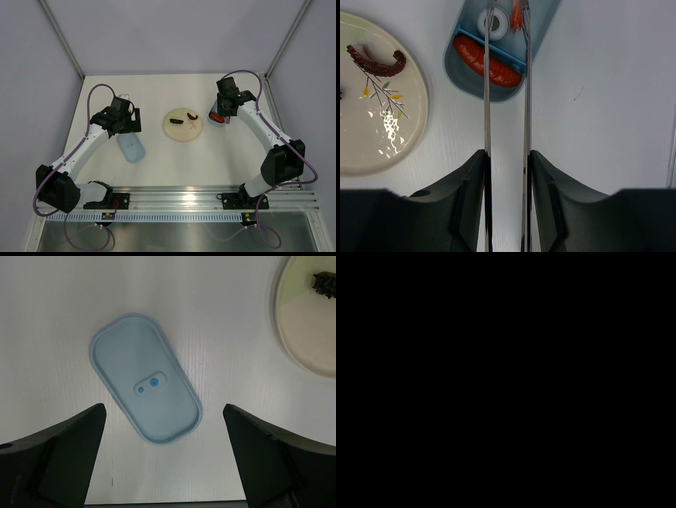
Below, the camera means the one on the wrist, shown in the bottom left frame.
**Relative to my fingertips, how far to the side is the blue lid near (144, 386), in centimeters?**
left by 3.2

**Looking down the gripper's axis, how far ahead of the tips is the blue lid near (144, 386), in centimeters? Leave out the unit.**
9.9

